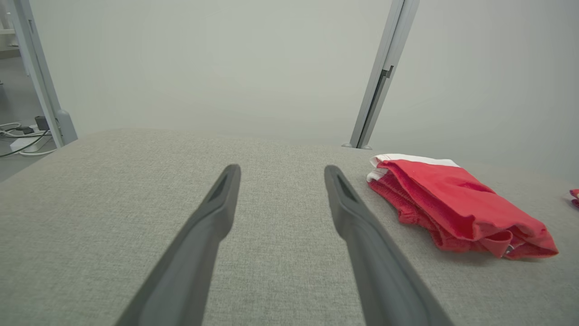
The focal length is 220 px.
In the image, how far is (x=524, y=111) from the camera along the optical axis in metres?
0.707

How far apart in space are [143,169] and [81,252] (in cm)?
13.9

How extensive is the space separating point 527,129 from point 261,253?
3.364ft

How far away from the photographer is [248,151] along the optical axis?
0.389 m

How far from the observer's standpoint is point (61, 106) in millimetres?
711

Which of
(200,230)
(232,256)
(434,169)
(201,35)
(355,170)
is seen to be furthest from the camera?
(201,35)

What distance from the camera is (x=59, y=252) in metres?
0.186

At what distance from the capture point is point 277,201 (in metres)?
0.276

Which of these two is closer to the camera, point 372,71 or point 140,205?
point 140,205

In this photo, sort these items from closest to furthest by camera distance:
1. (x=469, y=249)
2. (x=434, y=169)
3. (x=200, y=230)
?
(x=200, y=230) < (x=469, y=249) < (x=434, y=169)

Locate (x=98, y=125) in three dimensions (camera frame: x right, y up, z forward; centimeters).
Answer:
(-66.4, 10.4, 74.5)

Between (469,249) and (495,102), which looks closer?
(469,249)

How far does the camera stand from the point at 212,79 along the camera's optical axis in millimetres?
665

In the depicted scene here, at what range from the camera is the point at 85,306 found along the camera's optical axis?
154mm

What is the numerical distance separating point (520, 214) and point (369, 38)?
0.554 metres

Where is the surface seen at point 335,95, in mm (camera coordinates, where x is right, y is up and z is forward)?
(142, 188, 689)

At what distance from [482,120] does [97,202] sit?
1007mm

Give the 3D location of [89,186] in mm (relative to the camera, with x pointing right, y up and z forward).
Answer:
(-248, -38, 264)

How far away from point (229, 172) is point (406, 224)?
0.823 ft

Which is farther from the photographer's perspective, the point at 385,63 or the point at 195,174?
the point at 385,63

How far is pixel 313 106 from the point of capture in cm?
70.6

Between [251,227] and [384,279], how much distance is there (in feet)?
0.646

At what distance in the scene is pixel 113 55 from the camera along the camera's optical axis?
63.2 centimetres
